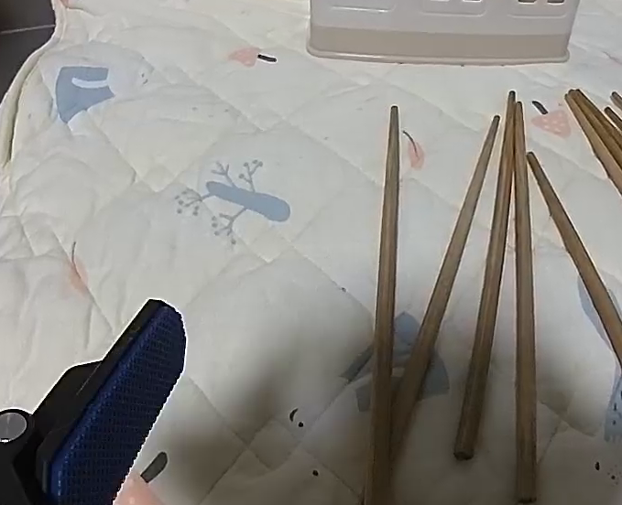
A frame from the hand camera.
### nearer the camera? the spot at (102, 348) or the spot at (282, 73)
The spot at (102, 348).

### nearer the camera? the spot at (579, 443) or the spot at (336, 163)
The spot at (579, 443).

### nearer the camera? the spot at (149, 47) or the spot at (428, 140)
The spot at (428, 140).

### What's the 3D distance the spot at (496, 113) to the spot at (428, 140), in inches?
2.1 in.

